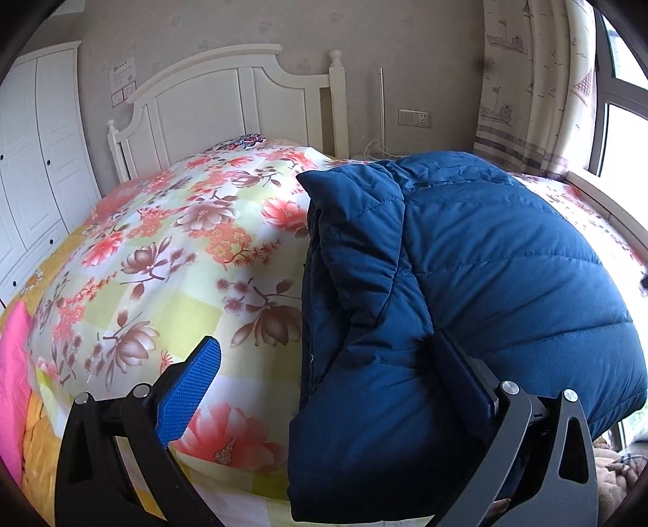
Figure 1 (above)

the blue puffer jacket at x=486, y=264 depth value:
0.12 m
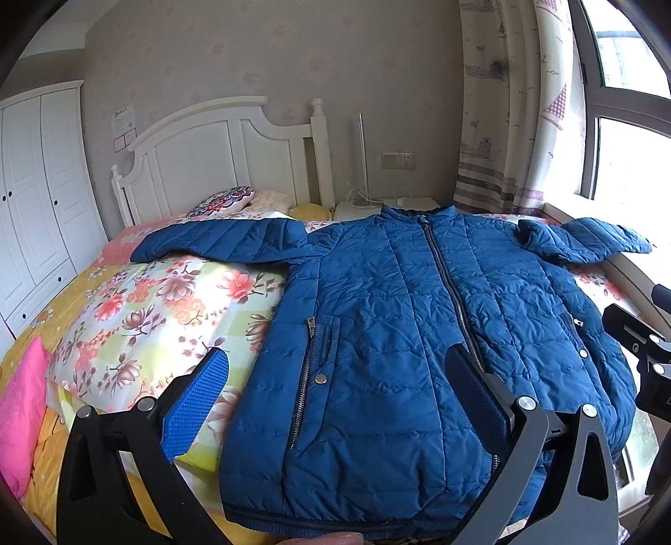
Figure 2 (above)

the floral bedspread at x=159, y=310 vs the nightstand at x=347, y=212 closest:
The floral bedspread
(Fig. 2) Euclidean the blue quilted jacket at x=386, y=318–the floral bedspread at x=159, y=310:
0.35 m
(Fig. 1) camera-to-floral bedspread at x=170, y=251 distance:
0.23 m
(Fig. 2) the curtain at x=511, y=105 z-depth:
0.59 m
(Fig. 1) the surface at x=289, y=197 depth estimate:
0.37 m
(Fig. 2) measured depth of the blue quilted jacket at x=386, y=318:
0.32 m
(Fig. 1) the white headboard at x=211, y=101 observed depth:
1.00 m
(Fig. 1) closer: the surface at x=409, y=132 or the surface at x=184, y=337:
The surface at x=184, y=337
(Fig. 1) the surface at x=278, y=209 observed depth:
0.34 m
